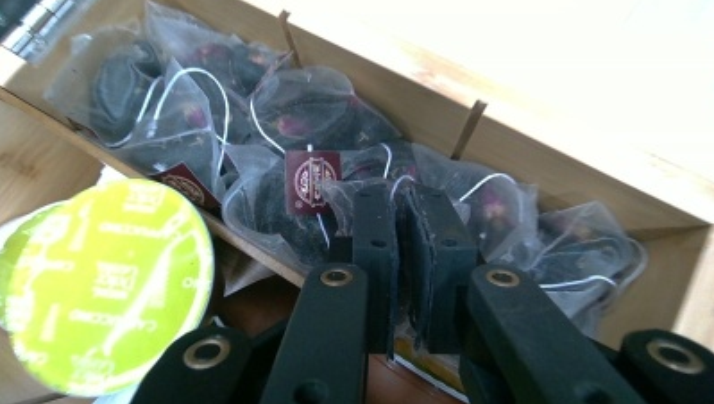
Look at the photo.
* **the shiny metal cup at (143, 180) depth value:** shiny metal cup not visible
